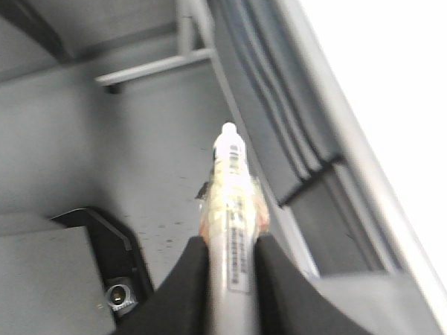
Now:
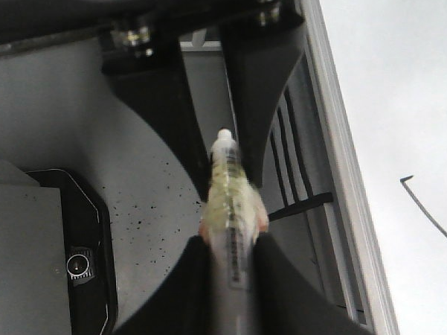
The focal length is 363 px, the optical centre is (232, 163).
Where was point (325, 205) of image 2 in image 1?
[338, 168]
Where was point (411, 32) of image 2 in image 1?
out of view
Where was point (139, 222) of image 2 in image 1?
[168, 240]
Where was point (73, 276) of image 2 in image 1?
[116, 307]
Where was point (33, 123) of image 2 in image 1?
[46, 170]
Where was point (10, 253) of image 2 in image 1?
[47, 296]
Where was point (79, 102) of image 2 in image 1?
[85, 140]
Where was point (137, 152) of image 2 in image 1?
[151, 174]
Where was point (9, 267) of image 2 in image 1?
[50, 310]
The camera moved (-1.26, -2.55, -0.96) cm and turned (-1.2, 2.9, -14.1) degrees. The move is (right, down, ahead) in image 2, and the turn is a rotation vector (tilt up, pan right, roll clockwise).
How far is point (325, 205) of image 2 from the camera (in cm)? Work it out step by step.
Same point in image 1: (338, 168)
Lens distortion: small
Without the rotation = (338, 168) rotated by (1.2, -2.9, 14.1) degrees = (315, 184)
Shift in y = 184 − 205 = -21 px
Pixels from centre = 184 − 163 = 21 px
Depth = (focal length × move down − pixels from centre × move ahead) ÷ shift = (363 × (-2.55) − 21 × (-0.96)) ÷ (-21) = (-925.65 − (-20.16)) ÷ (-21) = -905.49 ÷ (-21) = 43.1 cm
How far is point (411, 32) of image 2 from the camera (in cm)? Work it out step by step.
Same point in image 1: out of view, so can't triangulate
Depth ≈ 29.1 cm
